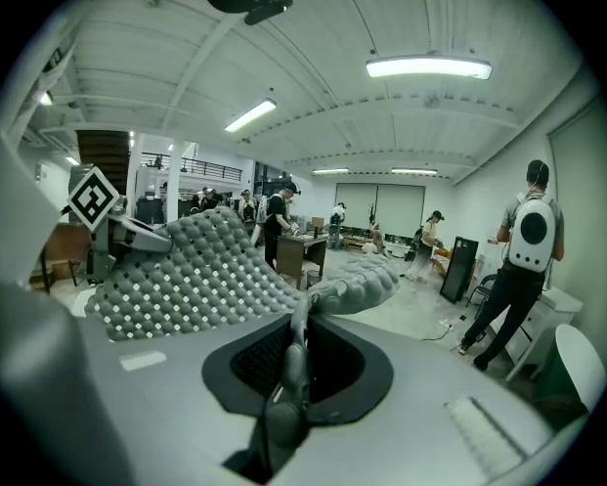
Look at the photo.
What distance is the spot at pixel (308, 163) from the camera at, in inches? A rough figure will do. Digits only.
168
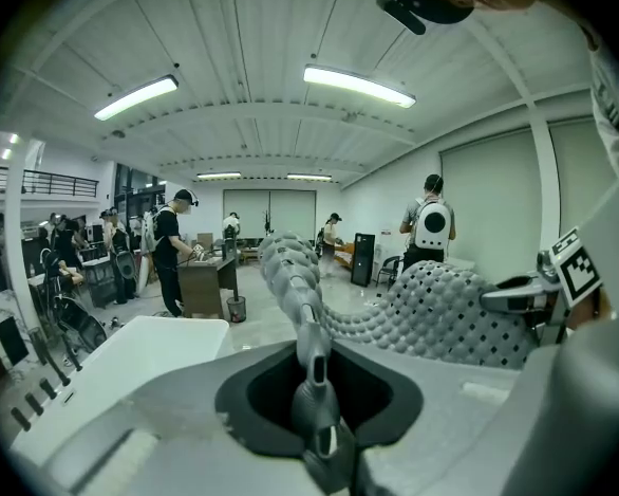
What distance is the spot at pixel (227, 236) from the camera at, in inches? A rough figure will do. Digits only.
154
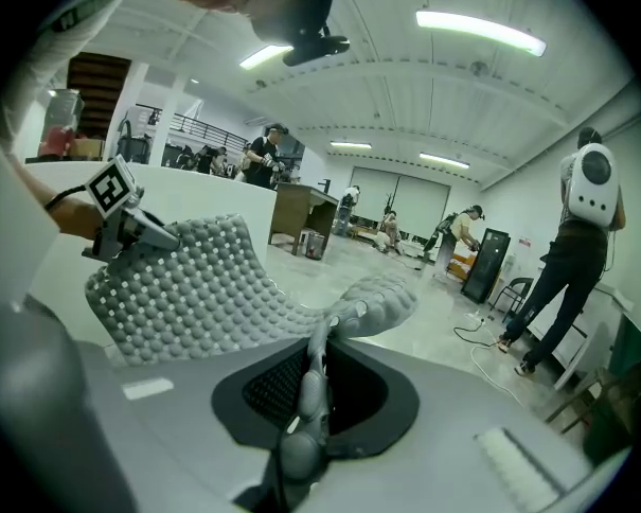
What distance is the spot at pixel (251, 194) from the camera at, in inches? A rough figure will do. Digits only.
24
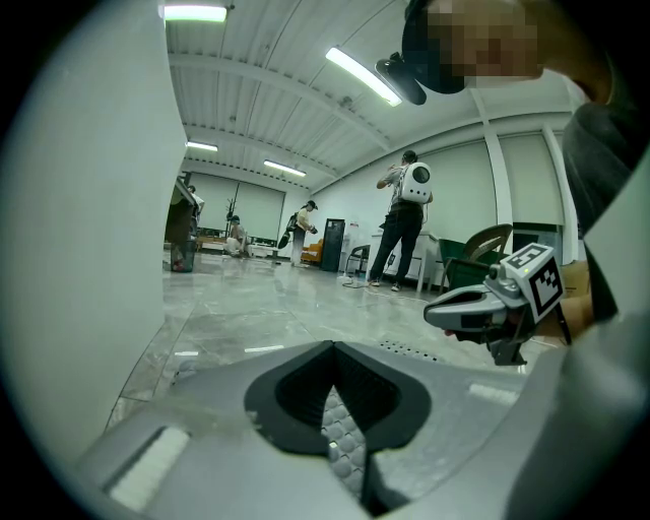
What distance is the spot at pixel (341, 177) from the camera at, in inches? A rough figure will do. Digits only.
151
